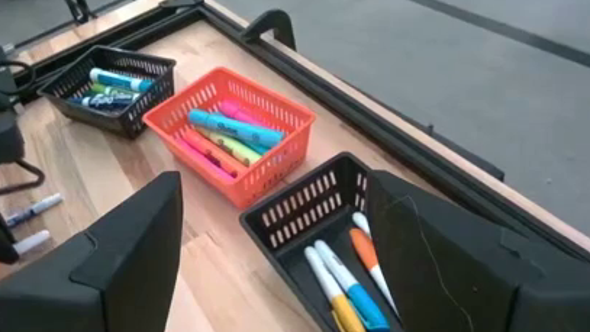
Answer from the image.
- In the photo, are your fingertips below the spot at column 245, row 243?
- no
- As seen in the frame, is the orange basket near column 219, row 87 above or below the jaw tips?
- above
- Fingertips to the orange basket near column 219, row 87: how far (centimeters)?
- roughly 44 centimeters
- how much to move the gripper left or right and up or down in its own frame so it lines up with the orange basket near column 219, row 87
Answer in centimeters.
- 2 centimeters left and 12 centimeters down
